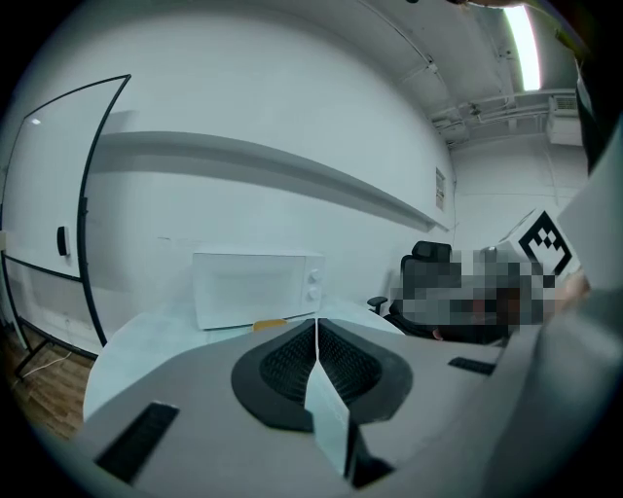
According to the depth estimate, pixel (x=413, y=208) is 129 cm from the camera.
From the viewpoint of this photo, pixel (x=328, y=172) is 85 cm away.
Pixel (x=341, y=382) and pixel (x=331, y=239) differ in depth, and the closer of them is pixel (x=341, y=382).
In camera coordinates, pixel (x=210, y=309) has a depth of 37 cm.
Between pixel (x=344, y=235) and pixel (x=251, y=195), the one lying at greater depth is pixel (x=344, y=235).
